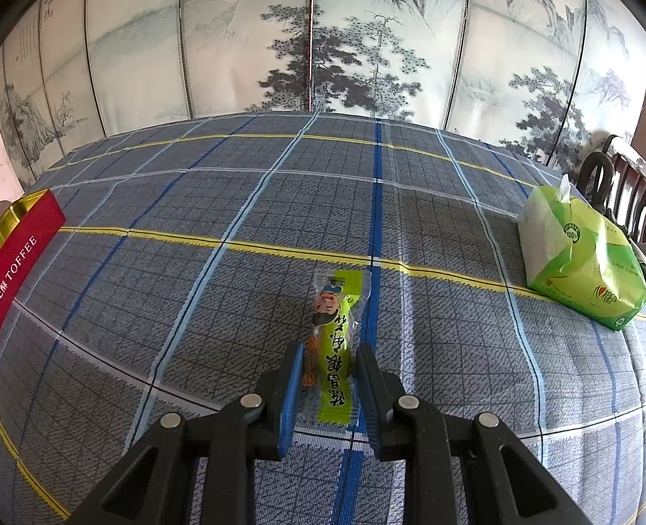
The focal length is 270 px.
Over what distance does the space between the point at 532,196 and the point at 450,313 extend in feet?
0.475

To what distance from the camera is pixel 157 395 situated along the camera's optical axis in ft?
0.340

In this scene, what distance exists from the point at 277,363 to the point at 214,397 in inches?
1.40

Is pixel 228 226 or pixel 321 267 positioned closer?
pixel 321 267

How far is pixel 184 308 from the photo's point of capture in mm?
141

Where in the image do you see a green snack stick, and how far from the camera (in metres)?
(337, 349), 0.115 metres

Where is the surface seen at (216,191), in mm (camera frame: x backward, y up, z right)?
(-228, 66, -99)

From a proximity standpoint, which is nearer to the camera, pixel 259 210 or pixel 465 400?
pixel 465 400

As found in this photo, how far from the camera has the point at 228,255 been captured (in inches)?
6.76

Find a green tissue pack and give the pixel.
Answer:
(580,257)

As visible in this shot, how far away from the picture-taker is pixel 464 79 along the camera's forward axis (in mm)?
666

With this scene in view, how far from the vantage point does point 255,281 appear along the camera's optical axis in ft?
0.515

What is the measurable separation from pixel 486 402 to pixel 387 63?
91.9cm

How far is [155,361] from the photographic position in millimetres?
117

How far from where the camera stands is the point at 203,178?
248mm

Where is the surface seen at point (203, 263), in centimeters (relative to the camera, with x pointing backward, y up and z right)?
(-16.6, 0.0, -7.9)

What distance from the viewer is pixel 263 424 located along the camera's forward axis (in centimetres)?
6.8

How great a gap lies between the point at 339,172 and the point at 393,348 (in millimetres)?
184

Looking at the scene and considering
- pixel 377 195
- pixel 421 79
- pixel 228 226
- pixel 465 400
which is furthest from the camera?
pixel 421 79
